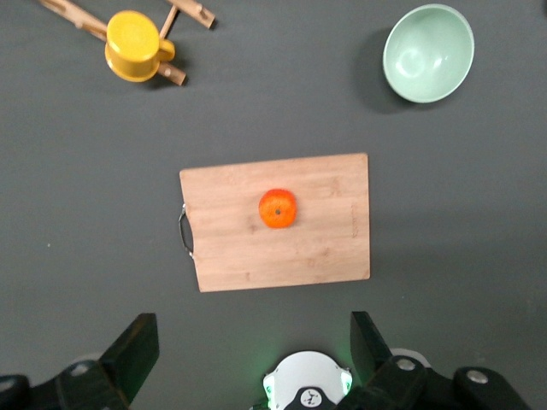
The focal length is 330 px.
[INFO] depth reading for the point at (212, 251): 62.1 cm
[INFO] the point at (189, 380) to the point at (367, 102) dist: 66.7 cm
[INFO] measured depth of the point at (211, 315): 66.9 cm
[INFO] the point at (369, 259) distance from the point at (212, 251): 29.7 cm
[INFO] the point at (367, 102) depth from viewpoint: 56.3 cm
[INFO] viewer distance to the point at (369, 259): 62.8 cm
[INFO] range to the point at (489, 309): 66.1 cm
